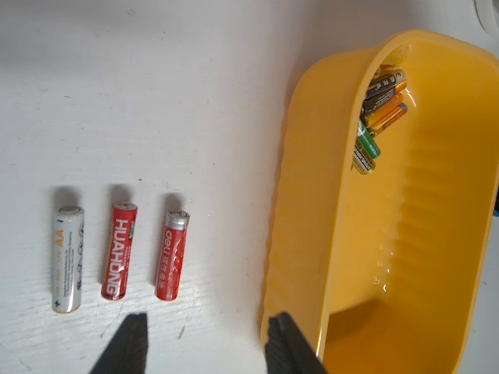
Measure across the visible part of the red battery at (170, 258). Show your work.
Real span ≈ 5.0 cm
Endpoints: (164, 300), (179, 210)
Span in pixels = √((179 - 164)² + (300 - 210)²) = 91 px
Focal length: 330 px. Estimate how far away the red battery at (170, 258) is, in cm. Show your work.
Distance from the camera = focal length × real span / span in pixels = 330 × 5.0 / 91 = 18.1 cm
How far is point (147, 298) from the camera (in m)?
0.199
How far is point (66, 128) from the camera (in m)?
0.166
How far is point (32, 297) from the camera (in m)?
0.170
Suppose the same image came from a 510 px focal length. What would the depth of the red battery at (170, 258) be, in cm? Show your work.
Distance from the camera = focal length × real span / span in pixels = 510 × 5.0 / 91 = 28.0 cm
